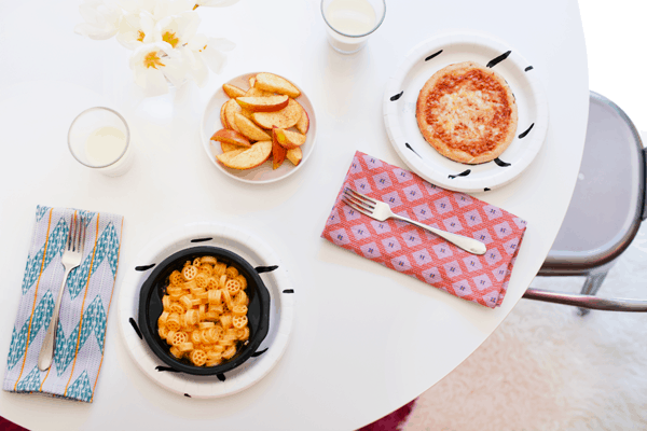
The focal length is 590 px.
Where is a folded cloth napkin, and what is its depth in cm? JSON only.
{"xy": [423, 242], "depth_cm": 74.1}
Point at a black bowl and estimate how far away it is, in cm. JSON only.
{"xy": [156, 308], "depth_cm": 68.8}
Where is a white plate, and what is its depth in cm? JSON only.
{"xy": [276, 309], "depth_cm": 72.8}
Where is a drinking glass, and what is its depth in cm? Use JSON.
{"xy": [101, 141], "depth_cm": 71.5}
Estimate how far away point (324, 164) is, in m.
0.753
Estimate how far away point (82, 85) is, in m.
0.751
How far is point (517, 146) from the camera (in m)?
0.761
